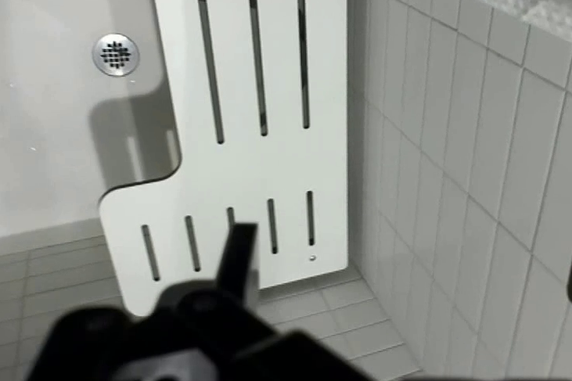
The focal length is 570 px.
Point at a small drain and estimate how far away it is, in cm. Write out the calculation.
Location: (113, 52)
Opposite edges: (115, 34), (115, 76)
Span in pixels = 76 - 34 = 42 px
True span ≈ 10.9 cm
Depth = focal length · true span / span in pixels = 570 · 10.9 / 42 = 147.9 cm
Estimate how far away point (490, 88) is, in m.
0.773
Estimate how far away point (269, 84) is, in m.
1.124
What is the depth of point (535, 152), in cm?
71.8
